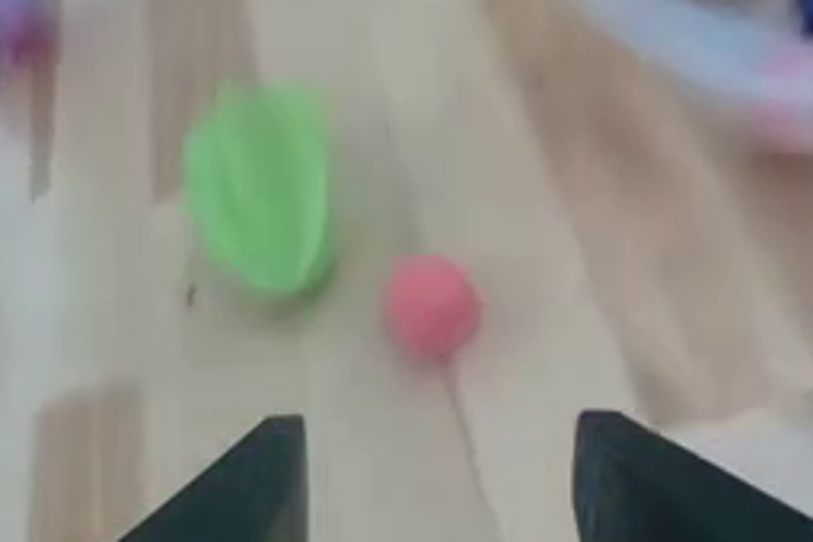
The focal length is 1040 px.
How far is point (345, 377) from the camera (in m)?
0.303
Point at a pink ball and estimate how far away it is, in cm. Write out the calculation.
Pixel: (428, 294)
Edges: (433, 256), (433, 358)
Apparent span = 358 - 256 = 102 px
Actual span ~ 2.9 cm
Depth = focal length * actual span / apparent span = 1040 * 2.9 / 102 = 29.6 cm
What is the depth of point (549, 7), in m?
0.375
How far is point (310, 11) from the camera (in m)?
0.420
